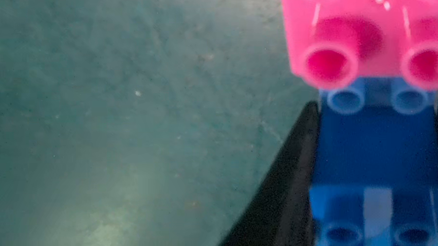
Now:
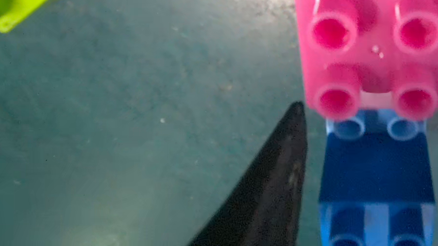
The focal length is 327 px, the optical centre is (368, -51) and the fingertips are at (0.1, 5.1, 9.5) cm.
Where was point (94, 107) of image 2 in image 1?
[59, 79]
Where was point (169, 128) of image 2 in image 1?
[146, 101]
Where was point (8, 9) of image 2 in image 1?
out of view
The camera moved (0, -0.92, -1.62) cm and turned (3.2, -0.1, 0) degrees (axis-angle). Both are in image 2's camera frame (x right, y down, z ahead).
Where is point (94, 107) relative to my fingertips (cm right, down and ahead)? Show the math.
In image 1: (59, 79)
Lens distortion: small
With the camera's turn undone = (59, 79) rotated by (-3.2, 0.1, 0) degrees = (53, 100)
Parallax in x = 53 - 94 = -41 px
Pixels from centre = 53 - 368 = -315 px
Depth = (focal length · move right - pixels from centre · move ahead) / parallax = (327 · 0 - (-315) · (-1.62)) / (-41) = (0 - 510.3) / (-41) = -510.3 / (-41) = 12.4 cm
Right of the camera ≈ -10.4 cm
Down from the camera ≈ 5.6 cm
Offset = (right, down, depth) - fingertips = (-10.4, 5.6, 12.4) - (0.1, 5.1, 9.5) = (-10.5, 0.5, 2.9) cm
Between the fingers? no
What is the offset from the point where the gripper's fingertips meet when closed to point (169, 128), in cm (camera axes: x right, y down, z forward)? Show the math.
In image 1: (146, 101)
Lens distortion: small
With the camera's turn undone = (146, 101) rotated by (-3.2, 0.1, 0) degrees = (141, 124)
Parallax in x = 141 - 169 = -28 px
Pixels from centre = 141 - 368 = -227 px
Depth = (focal length · move right - pixels from centre · move ahead) / parallax = (327 · 0 - (-227) · (-1.62)) / (-28) = (0 - 367.74) / (-28) = -367.74 / (-28) = 13.1 cm
Right of the camera ≈ -8.0 cm
Down from the camera ≈ 6.7 cm
Offset = (right, down, depth) - fingertips = (-8.0, 6.7, 13.1) - (0.1, 5.1, 9.5) = (-8.1, 1.6, 3.6) cm
Between the fingers? no
